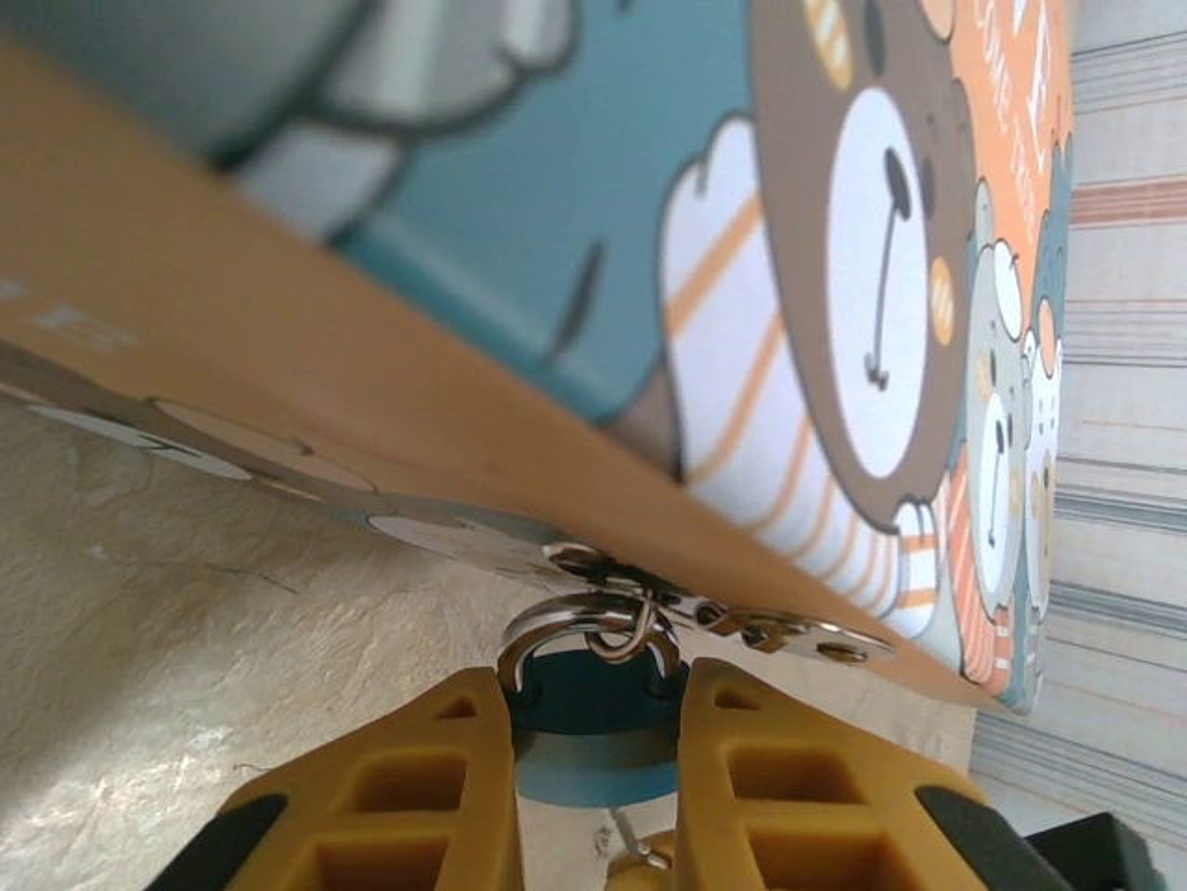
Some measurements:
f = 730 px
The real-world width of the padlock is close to 2 cm.
